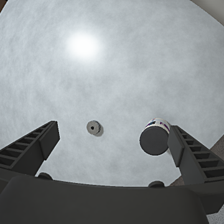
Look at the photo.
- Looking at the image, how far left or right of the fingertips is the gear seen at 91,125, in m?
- Around 0.096 m left.
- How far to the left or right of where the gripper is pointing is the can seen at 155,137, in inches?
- 2.7 in right to line up with the can seen at 155,137.
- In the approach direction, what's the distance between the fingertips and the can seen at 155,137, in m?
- The can seen at 155,137: 0.199 m.
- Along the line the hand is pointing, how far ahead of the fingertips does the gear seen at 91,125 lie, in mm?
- That'd be 343 mm.
